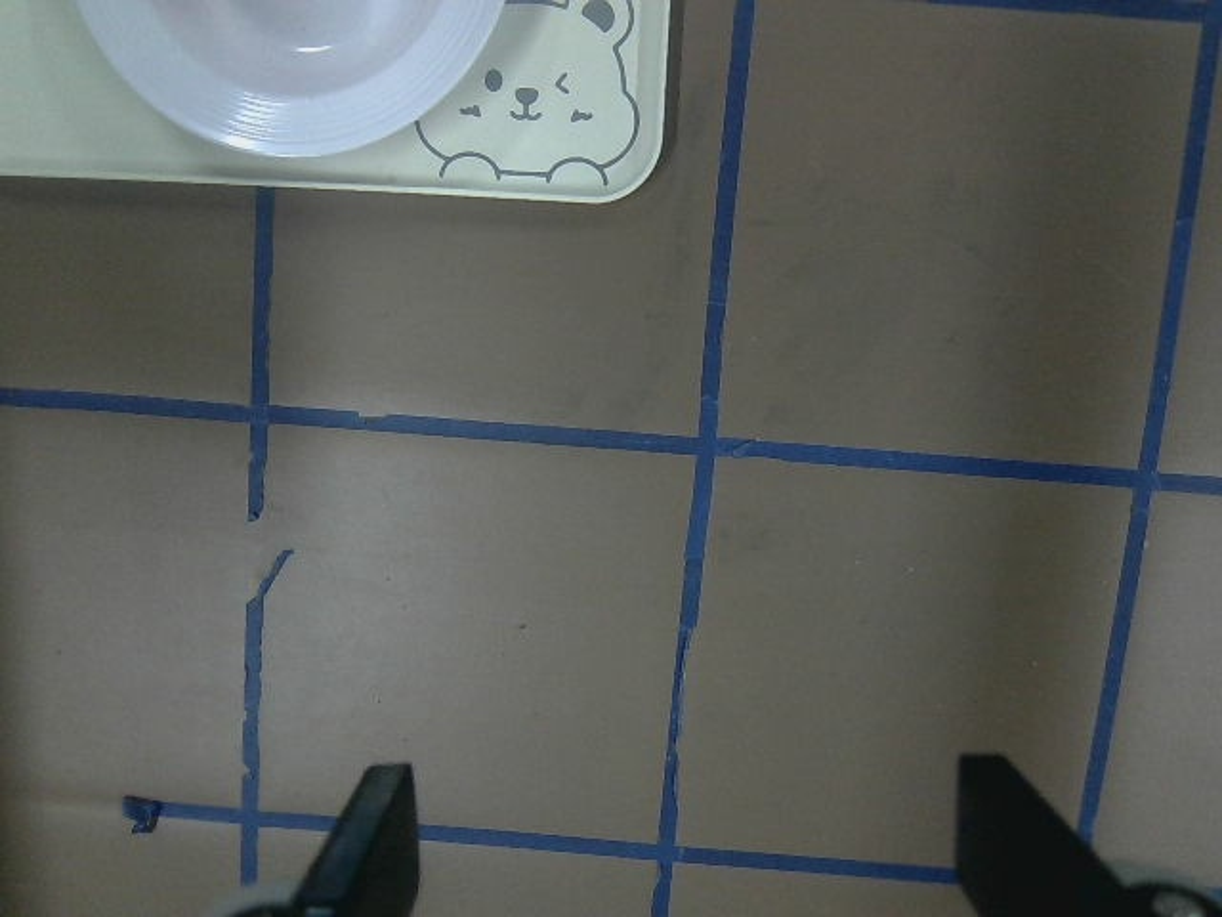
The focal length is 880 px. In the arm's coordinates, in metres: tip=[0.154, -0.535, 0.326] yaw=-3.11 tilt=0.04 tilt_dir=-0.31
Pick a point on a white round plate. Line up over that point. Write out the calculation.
White round plate: at (273, 77)
Spot straight below the gripper: (661, 516)
Gap right in the picture ≈ -0.198 m
Gap up in the picture ≈ 0.234 m
Picture right, in the arm's axes = (cos(yaw), sin(yaw)) = (cos(-3.11), sin(-3.11)) = (-1.000, -0.032)
Picture up, in the arm's axes = (-sin(yaw), cos(yaw)) = (0.032, -1.000)
Move = gap right · picture right + gap up · picture up = -0.198 · (-1.000, -0.032) + 0.234 · (0.032, -1.000) = (0.205, -0.228) m
Target = tip + move = (0.154, -0.535) + (0.205, -0.228) = (0.359, -0.763) m
Length of the move = √(0.205² + (-0.228)²) = 0.307 m
Lined up before the move (within 0.02 m)? 0.307 ≥ 0.02, so no
